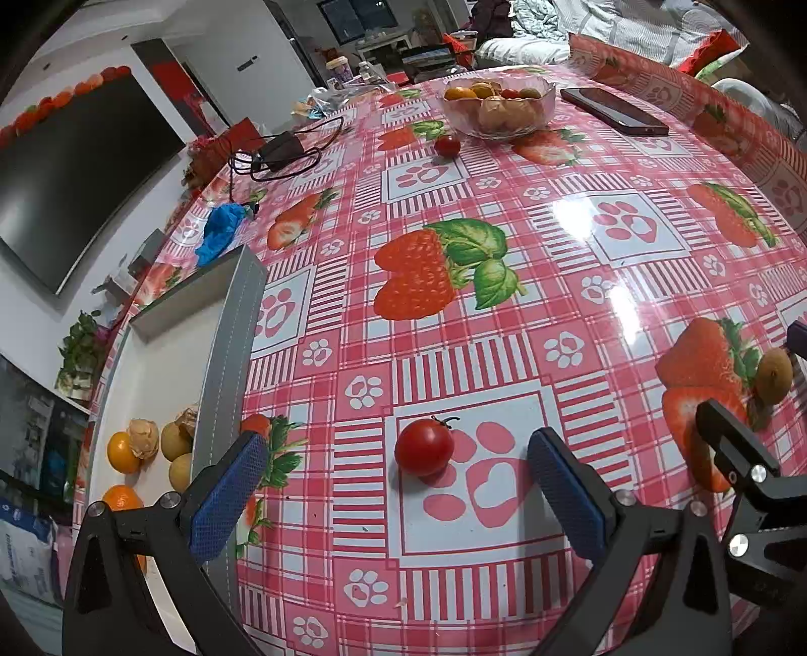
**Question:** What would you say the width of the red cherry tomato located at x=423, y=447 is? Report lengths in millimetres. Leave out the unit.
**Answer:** 22

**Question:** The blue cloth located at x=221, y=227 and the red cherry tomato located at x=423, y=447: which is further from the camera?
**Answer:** blue cloth

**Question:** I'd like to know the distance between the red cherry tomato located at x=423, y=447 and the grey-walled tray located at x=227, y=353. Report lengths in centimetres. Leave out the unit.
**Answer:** 13.7

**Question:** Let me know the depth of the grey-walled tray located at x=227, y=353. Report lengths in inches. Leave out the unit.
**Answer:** 6.8

